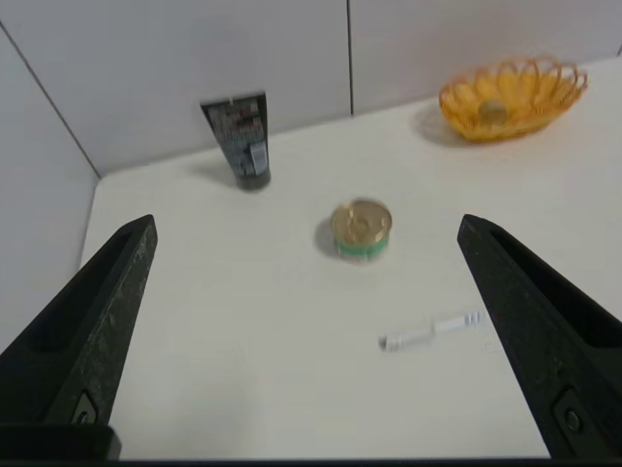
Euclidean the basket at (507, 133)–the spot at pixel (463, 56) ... 14.0 centimeters
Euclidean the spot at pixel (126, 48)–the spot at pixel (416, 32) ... 37.2 centimeters
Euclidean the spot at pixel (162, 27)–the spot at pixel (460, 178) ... 40.3 centimeters
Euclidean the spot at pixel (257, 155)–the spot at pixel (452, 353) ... 30.6 centimeters
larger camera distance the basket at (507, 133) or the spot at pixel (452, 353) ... the basket at (507, 133)
